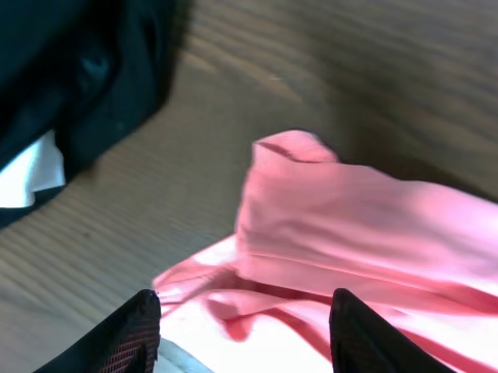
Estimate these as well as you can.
What is the lateral distance, with direction, from the gripper tips to the black fabric at (26,67)?
Answer: Left: 0.091 m
How far forward until the jaws are level with the black fabric at (26,67)?
Answer: 0.082 m
Could you tell me how far to the left or right the pink cloth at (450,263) is from the fingers?
Answer: Right: 0.116 m
How far is the pink cloth from me, looking through this camera?
Answer: 0.181 m
As seen by the hand camera, should the hand move up or down to line up on the black fabric at (26,67)?
Answer: Up
